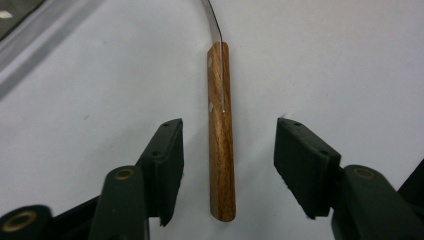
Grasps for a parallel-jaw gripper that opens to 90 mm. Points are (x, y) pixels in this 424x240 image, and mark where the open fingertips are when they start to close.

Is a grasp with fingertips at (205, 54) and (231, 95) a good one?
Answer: No

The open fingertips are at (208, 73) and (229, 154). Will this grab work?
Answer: No

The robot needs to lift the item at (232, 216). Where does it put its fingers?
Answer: [[189, 123], [248, 123]]

